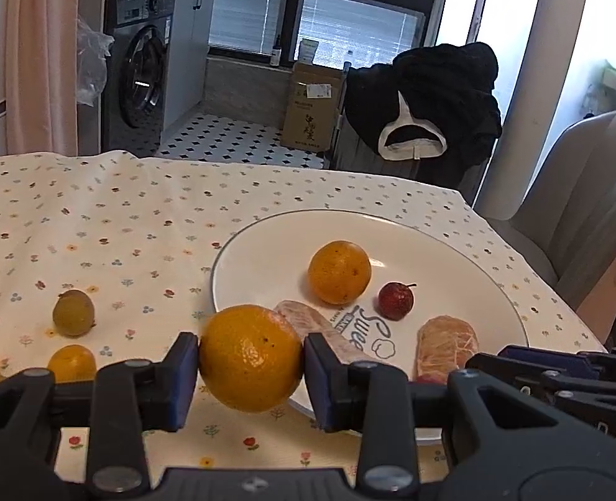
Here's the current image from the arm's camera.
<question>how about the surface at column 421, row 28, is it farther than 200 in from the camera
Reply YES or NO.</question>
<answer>NO</answer>
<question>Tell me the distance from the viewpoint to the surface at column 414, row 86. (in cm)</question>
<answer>111.5 cm</answer>
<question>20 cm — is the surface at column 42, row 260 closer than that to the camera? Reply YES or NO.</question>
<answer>NO</answer>
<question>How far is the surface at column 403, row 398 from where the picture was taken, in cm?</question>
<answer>8.9 cm</answer>
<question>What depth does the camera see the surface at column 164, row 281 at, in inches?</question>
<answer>11.8 in</answer>
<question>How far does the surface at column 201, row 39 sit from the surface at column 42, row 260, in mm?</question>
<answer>2388 mm</answer>
